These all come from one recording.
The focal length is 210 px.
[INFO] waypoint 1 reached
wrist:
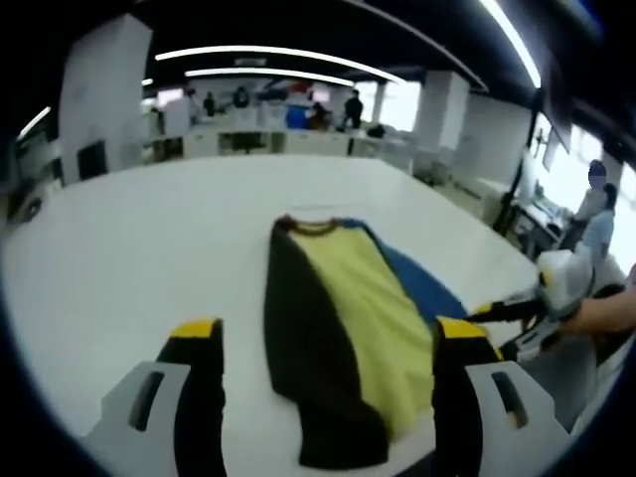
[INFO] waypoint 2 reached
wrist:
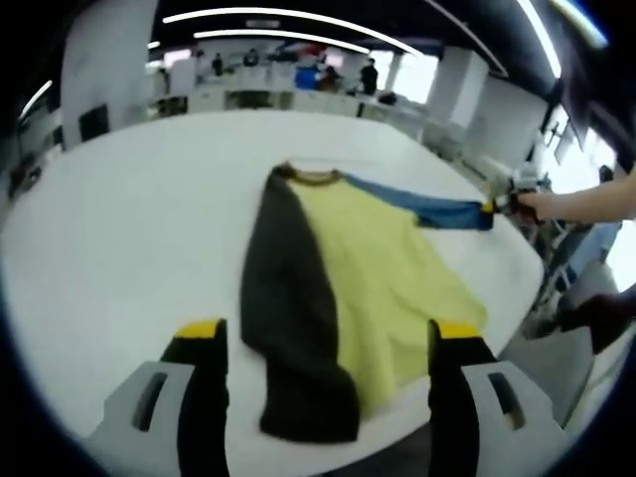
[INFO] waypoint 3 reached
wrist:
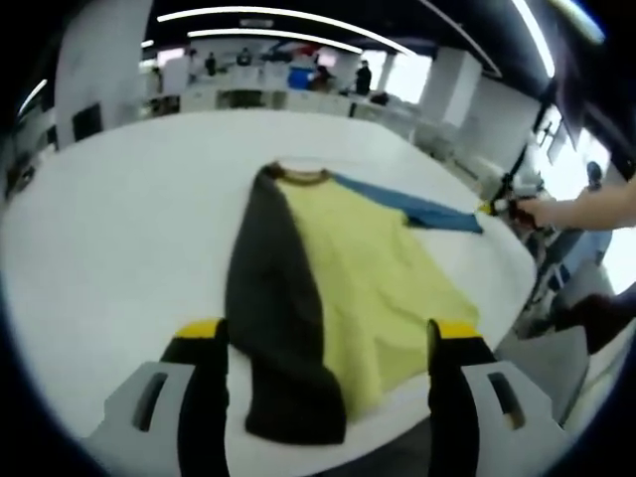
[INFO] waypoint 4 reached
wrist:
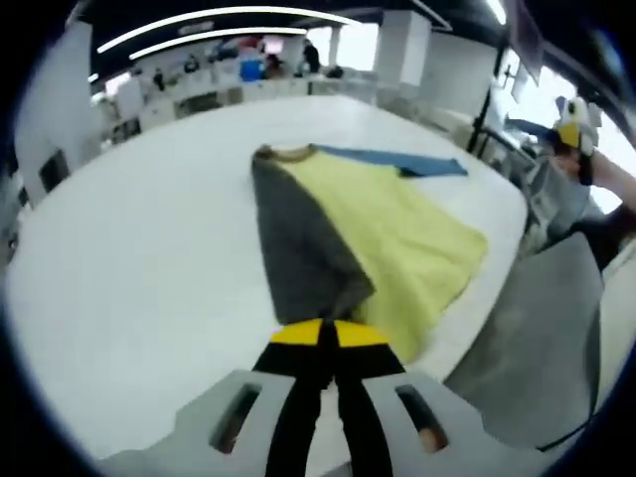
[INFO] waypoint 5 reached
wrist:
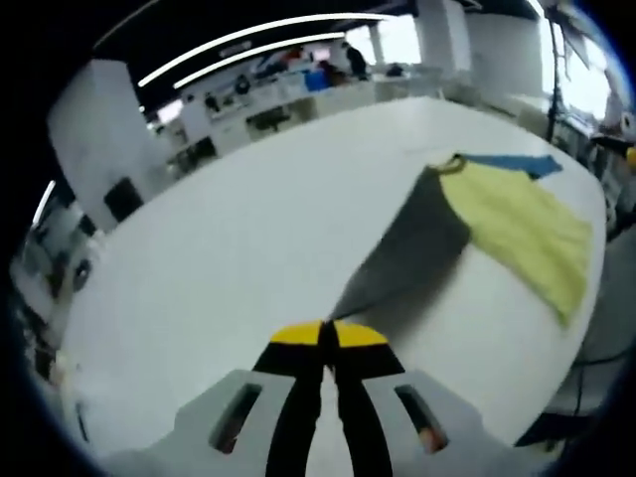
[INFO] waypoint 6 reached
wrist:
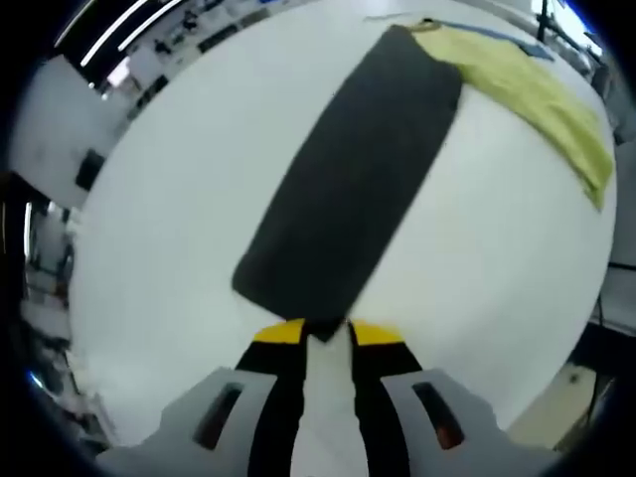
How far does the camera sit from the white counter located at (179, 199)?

214mm.

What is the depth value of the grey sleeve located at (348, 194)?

155mm.

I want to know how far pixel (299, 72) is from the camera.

240mm.

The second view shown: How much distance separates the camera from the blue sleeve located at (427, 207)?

462mm.

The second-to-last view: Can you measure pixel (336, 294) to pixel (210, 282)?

227mm.

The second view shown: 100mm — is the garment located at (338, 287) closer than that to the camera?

No.

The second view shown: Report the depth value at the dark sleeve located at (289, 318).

198mm.

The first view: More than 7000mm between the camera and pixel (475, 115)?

No.

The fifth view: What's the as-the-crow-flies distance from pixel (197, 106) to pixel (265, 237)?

2126mm.

